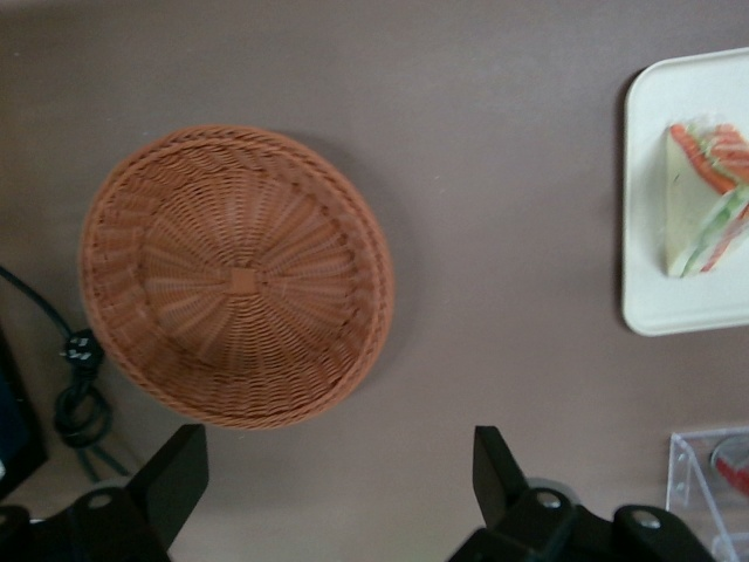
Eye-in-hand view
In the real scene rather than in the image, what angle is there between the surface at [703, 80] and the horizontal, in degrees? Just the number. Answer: 1
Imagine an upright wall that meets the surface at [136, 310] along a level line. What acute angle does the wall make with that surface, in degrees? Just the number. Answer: 35
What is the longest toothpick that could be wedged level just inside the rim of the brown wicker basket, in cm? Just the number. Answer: 27.6
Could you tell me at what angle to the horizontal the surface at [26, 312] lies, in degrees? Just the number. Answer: 0
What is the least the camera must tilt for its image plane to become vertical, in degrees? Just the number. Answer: 74
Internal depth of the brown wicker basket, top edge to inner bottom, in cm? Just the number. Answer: 4.3
